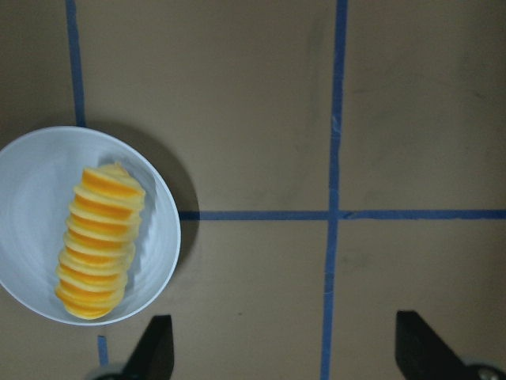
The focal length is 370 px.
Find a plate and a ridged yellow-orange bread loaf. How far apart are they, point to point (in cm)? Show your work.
Plate: pixel (43, 164), depth ≈ 36.0 cm
Ridged yellow-orange bread loaf: pixel (96, 257), depth ≈ 33.5 cm
Offset across the image ≈ 10.7 cm
Depth offset = 36.0 - 33.5 = 2.5 cm
Straight-line distance = √(offset across the image² + depth offset²) = √(10.7² + 2.5²) = 11.0 cm
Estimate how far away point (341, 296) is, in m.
0.386
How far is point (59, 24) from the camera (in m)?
0.335
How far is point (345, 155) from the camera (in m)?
0.354
